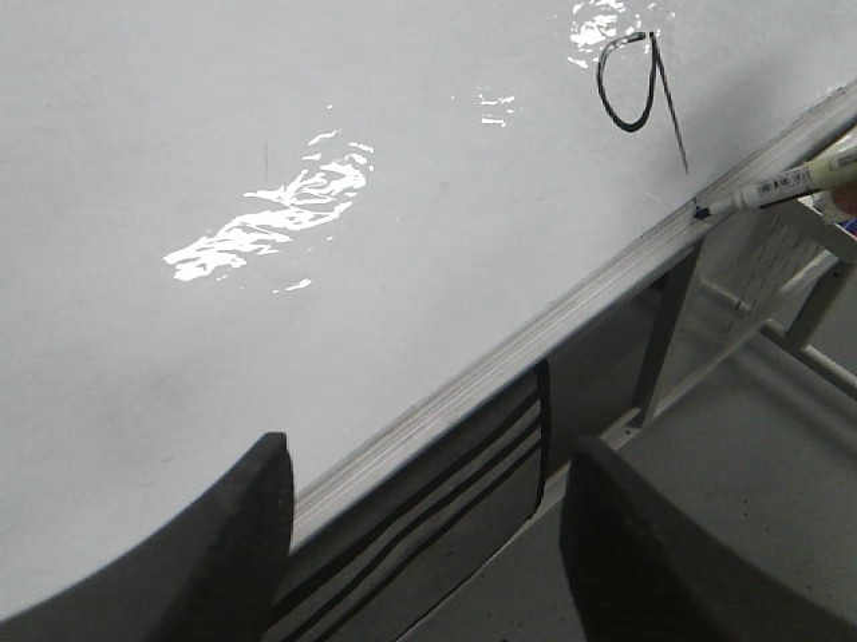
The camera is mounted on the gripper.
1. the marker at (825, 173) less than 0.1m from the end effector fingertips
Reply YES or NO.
NO
